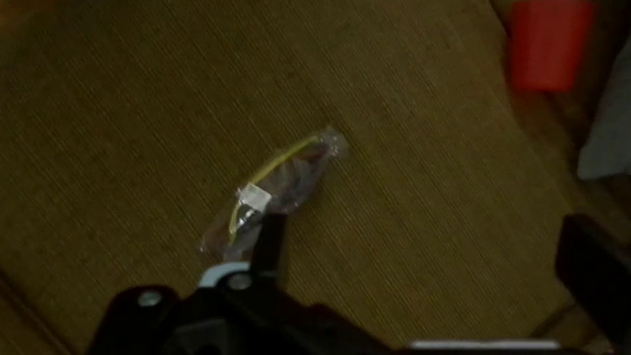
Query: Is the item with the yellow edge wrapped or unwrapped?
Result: The item is wrapped in clear plastic.
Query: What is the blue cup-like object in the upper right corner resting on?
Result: The cup-like object in the upper right corner is red rather than blue.
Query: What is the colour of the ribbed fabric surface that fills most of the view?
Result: The ribbed fabric surface is brown.
Query: So how far away from us is the surface at <550, 84> in this picture (m)? Reply in plain English.
Result: Estimated at 0.482 metres.
Query: How far does the camera sit from the red cup located at <548, 46> (m)? Reply in plain English.
Result: Maybe 0.475 metres.
Query: Compute the depth of the surface at <435, 149> in camera coordinates. [m] Reply in plain English.
Result: I'd estimate 0.491 metres.
Query: Can you tell how far the surface at <416, 194> is from the camera (m)? Reply in plain English.
Result: Somewhere near 0.485 metres.
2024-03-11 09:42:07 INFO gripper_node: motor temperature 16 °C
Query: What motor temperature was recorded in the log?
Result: 16 °C
